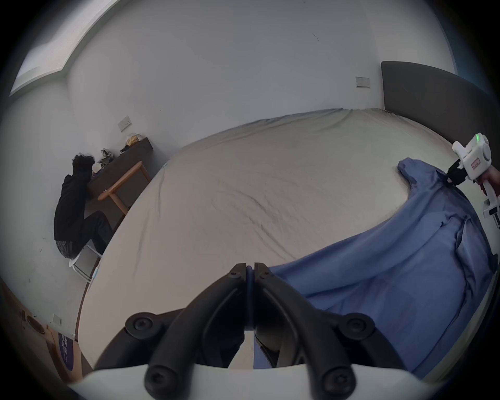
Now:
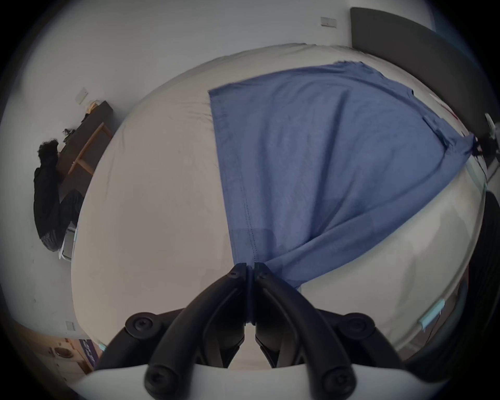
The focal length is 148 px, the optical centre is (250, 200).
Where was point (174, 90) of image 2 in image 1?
[217, 156]
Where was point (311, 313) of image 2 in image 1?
on the gripper
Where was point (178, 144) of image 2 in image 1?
[221, 256]
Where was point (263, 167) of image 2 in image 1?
hidden
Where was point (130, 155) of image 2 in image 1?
[166, 233]
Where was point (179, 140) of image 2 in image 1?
[223, 250]
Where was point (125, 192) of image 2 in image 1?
[160, 281]
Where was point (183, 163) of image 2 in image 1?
hidden
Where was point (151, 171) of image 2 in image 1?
[190, 275]
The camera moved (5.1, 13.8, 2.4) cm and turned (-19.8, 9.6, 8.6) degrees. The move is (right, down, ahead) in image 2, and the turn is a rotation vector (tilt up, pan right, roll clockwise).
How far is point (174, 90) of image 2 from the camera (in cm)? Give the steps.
In image 1: (217, 156)
Lens distortion: too large to triangulate
Depth ~ 53.6 cm
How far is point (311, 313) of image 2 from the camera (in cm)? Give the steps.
In image 1: it moves with the camera, so can't triangulate
Depth ~ 5.0 cm
